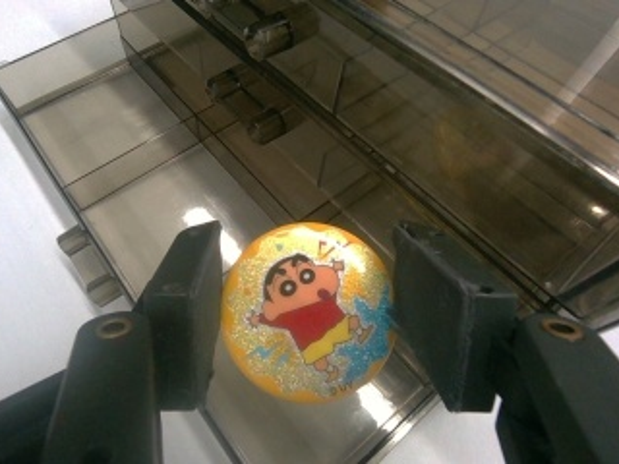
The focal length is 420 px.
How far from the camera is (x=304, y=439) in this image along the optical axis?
0.143 metres

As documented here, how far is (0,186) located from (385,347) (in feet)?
0.611

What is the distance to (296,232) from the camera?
3.57 inches

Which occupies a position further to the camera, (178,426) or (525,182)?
(178,426)

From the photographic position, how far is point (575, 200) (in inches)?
3.28

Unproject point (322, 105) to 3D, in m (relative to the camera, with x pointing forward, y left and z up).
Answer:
(0.125, -0.003, 0.038)

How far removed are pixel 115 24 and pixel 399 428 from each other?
236mm

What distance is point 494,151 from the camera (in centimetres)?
9.1

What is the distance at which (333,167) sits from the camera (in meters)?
0.138

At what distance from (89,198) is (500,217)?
6.41 inches

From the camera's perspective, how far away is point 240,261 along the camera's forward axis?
0.297ft

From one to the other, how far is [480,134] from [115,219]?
148 mm

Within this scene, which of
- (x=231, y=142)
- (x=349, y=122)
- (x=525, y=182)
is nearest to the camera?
(x=525, y=182)

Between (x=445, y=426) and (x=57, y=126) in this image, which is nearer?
(x=445, y=426)

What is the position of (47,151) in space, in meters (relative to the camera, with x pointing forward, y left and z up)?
(0.190, 0.126, 0.039)

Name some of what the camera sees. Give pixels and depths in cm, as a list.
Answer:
- round orange badge (308, 312): 8.7 cm

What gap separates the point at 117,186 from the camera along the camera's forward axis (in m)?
0.184

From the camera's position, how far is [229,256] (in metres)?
0.172
